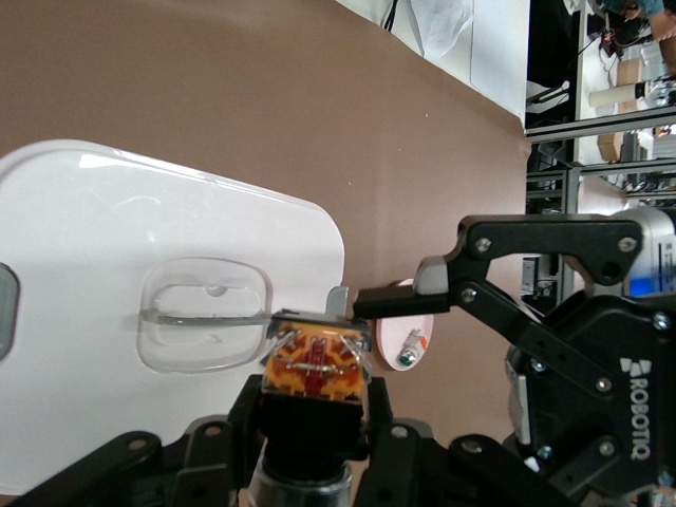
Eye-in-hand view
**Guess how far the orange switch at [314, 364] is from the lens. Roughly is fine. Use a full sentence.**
The range from the camera to the orange switch at [314, 364] is 13 centimetres.

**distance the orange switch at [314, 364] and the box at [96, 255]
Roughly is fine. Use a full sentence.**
Going straight from the orange switch at [314, 364] to the box at [96, 255] covers 22 centimetres.

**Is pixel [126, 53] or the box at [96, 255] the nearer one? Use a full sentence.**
Of pixel [126, 53] and the box at [96, 255], the lower depth value goes to the box at [96, 255].

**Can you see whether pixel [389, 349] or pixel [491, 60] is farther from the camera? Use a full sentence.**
Ranking pixel [389, 349] and pixel [491, 60] by depth, the farther comes out as pixel [491, 60].

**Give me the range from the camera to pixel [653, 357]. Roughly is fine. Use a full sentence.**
Measured from the camera, pixel [653, 357] is 15 centimetres away.

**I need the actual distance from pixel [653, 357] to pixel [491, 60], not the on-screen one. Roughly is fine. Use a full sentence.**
The Euclidean distance from pixel [653, 357] to pixel [491, 60] measures 113 centimetres.

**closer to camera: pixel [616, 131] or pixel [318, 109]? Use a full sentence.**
Between pixel [616, 131] and pixel [318, 109], the one that comes first in depth is pixel [318, 109].

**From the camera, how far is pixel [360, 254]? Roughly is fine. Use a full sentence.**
The distance from the camera to pixel [360, 254] is 72 centimetres.

